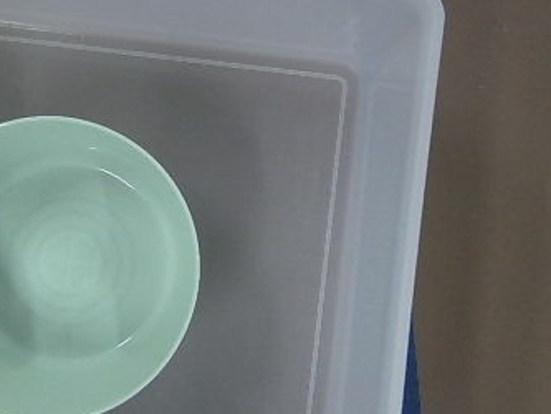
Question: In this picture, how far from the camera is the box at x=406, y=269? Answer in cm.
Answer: 25.4 cm

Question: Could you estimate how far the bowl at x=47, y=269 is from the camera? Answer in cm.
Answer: 34.3 cm

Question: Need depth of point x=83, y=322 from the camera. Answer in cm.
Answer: 34.3 cm

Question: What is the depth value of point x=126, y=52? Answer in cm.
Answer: 34.8 cm

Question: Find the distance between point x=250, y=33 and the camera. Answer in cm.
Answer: 32.6 cm

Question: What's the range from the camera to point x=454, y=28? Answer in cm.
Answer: 35.6 cm

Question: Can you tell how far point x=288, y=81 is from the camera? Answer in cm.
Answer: 35.1 cm

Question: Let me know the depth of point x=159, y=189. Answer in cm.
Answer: 31.9 cm

